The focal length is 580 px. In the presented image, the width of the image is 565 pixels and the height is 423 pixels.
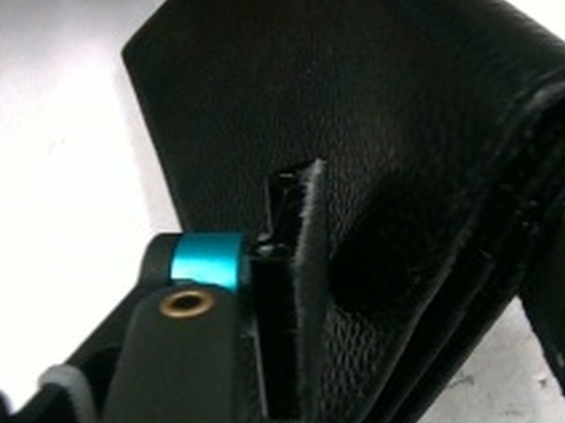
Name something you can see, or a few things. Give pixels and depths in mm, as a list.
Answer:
- folded leather (400,92): 98 mm

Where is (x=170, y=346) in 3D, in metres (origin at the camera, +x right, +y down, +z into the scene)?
(-0.012, 0.015, 0.067)

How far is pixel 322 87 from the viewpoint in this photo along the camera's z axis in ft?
0.386

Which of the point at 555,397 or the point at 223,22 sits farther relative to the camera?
the point at 223,22

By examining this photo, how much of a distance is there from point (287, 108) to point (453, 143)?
5.0 centimetres

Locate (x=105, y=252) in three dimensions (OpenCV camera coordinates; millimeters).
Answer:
(-53, 13, 190)

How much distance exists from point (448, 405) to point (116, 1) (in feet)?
0.772

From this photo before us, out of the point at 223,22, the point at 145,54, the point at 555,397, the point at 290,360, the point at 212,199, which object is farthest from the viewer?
the point at 145,54

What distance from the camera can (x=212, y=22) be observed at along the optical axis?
17.6cm

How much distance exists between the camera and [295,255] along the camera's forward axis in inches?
3.09

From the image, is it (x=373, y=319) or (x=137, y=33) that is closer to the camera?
(x=373, y=319)

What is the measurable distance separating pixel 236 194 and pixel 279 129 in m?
0.019

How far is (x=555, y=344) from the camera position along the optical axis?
8.5 centimetres

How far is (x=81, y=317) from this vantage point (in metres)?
0.177

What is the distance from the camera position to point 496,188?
0.270 feet

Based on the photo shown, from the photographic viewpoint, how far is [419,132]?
0.093 m

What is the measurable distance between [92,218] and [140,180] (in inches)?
0.77

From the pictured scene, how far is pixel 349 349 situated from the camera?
0.097 m
